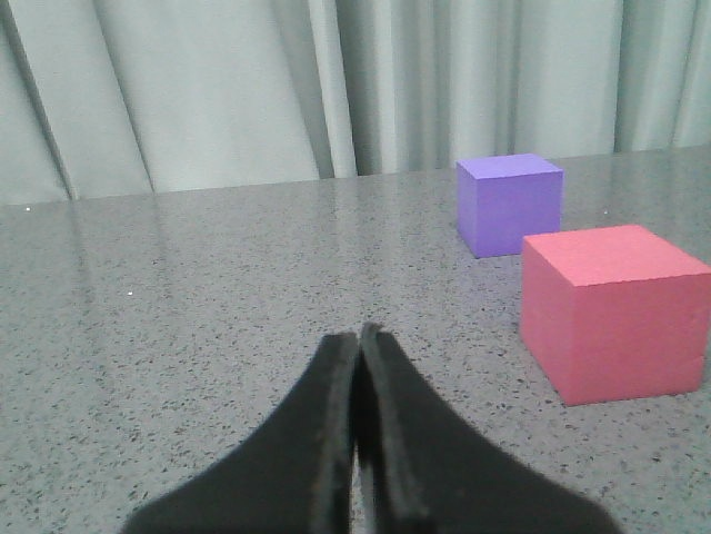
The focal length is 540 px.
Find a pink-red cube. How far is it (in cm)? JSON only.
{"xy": [613, 313], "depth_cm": 22.5}
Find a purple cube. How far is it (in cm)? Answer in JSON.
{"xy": [510, 203], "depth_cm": 38.2}
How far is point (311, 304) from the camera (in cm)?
35.0
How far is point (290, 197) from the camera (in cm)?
58.6
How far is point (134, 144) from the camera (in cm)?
62.4
